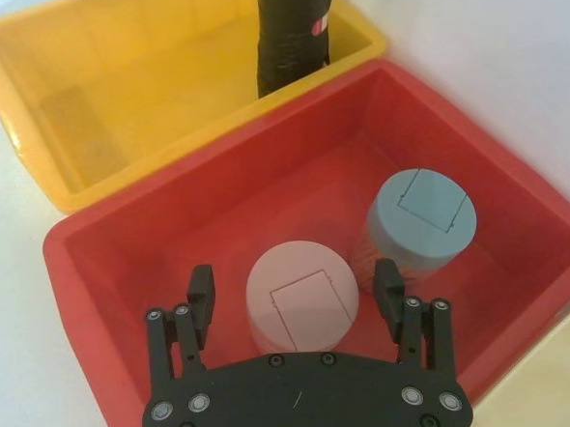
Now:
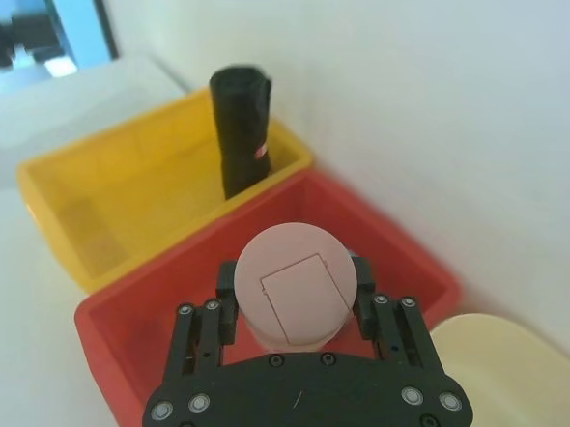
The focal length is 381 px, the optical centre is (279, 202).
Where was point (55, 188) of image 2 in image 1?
[32, 67]
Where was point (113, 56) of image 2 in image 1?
out of view
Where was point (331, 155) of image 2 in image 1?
[418, 39]
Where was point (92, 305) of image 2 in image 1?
[68, 232]
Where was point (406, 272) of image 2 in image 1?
[515, 217]
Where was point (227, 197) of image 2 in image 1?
[262, 93]
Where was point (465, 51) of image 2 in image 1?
out of view
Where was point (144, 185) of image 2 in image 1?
[152, 73]
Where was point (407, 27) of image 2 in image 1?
out of view
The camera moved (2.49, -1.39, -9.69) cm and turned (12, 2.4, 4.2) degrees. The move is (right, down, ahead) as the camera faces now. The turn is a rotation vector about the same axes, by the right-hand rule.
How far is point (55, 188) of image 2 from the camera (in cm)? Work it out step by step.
Same point in image 1: (32, 67)
Lens distortion: small
With the camera's turn undone = (32, 67) rotated by (-12, -2.4, -4.2) degrees = (14, 168)
Disparity in x = 14 - 55 = -41 px
Pixels from centre = 14 - 279 = -265 px
Depth = (focal length × move right - pixels from centre × move ahead) / disparity = (381 × 2.49 - (-265) × (-9.69)) / (-41) = (948.69 - 2567.85) / (-41) = -1619.16 / (-41) = 39.5 cm
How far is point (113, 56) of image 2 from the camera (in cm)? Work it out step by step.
Same point in image 1: out of view, so can't triangulate
Depth by eye ≈ 80.8 cm
